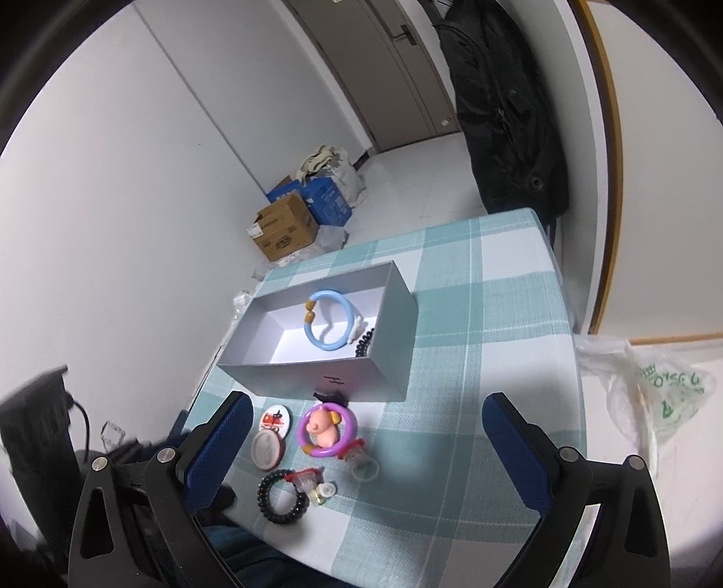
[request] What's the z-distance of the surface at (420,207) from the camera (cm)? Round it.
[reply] About 130 centimeters
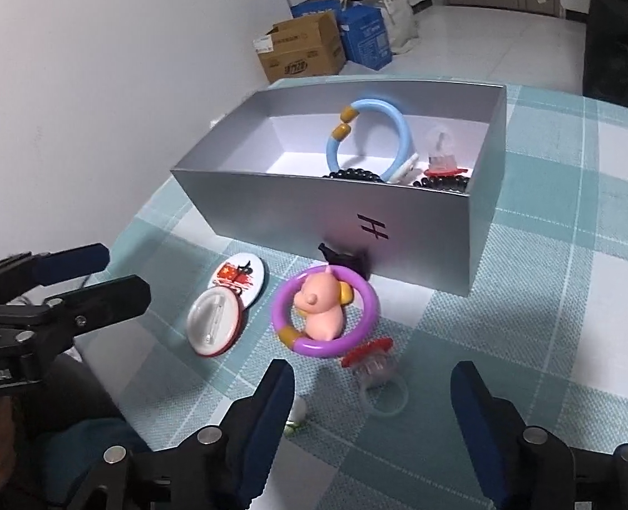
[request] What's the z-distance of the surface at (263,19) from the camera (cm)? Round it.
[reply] About 110 centimeters
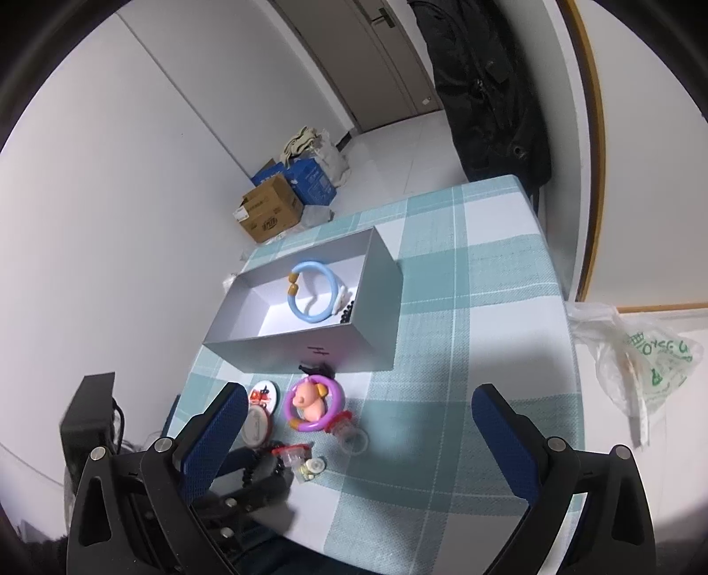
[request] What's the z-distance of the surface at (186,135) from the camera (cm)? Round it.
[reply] About 93 centimeters
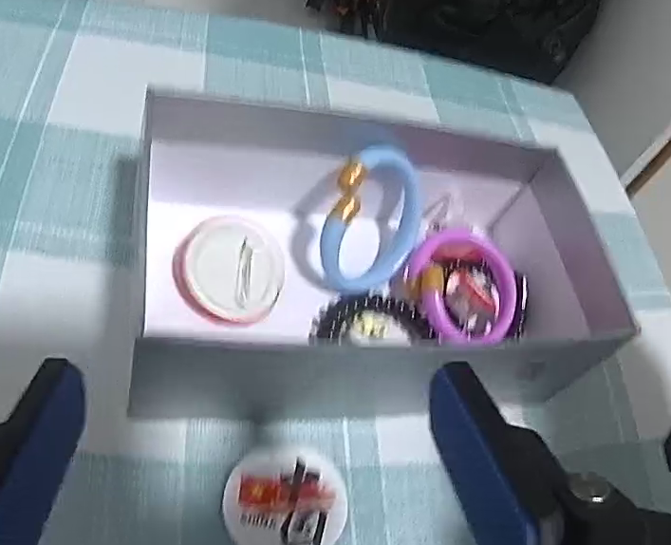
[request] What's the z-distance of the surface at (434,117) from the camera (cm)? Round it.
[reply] About 34 centimeters
